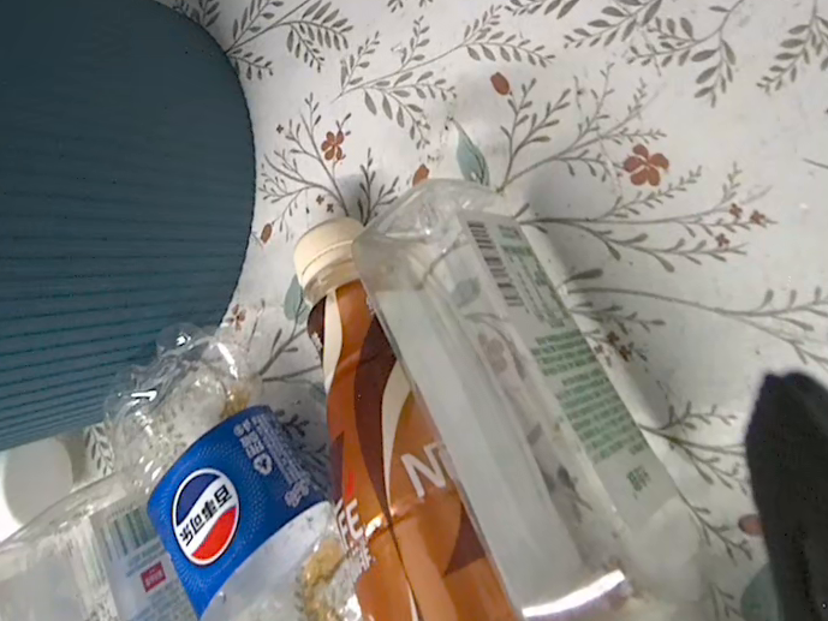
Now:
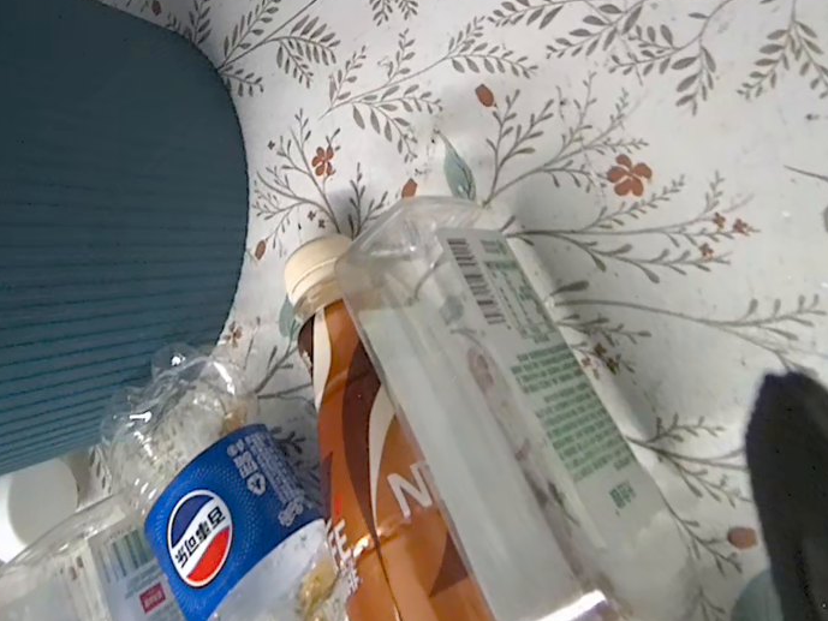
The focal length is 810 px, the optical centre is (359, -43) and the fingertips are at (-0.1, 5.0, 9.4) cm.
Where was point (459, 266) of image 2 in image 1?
[479, 248]
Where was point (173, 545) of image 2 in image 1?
[178, 524]
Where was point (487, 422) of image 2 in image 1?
[503, 404]
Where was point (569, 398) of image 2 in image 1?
[584, 383]
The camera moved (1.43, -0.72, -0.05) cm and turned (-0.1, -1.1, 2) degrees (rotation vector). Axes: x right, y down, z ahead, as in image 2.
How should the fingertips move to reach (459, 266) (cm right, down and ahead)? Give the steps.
Match in image 1: (479, 248)
Lens distortion: small
Without the rotation = (479, 248) rotated by (0.1, 1.1, -2) degrees = (505, 243)
Shift in x = 505 - 459 = 46 px
Pixels from centre = 505 - 359 = 146 px
Depth = (focal length × move right - pixels from centre × move ahead) / shift = (810 × 1.43 - 146 × (-0.05)) / 46 = (1158.3 - (-7.3)) / 46 = 1165.6 / 46 = 25.3 cm
Right of the camera ≈ 3.2 cm
Down from the camera ≈ 9.1 cm
From the fingertips = (right, down, depth) - fingertips = (3.2, 9.1, 25.3) - (-0.1, 5.0, 9.4) = (3.3, 4.1, 15.9) cm
If I closed now, would that point be between the fingertips? no
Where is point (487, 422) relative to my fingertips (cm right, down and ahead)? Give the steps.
Match in image 1: (503, 404)
Lens distortion: small
Without the rotation = (503, 404) rotated by (0.1, 1.1, -2) degrees = (535, 398)
Shift in x = 535 - 487 = 48 px
Pixels from centre = 535 - 359 = 176 px
Depth = (focal length × move right - pixels from centre × move ahead) / shift = (810 × 1.43 - 176 × (-0.05)) / 48 = (1158.3 - (-8.8)) / 48 = 1167.1 / 48 = 24.3 cm
Right of the camera ≈ 3.9 cm
Down from the camera ≈ 13.1 cm
From the fingertips = (right, down, depth) - fingertips = (3.9, 13.1, 24.3) - (-0.1, 5.0, 9.4) = (4.0, 8.1, 14.9) cm
If I closed now, would that point be between the fingertips? no
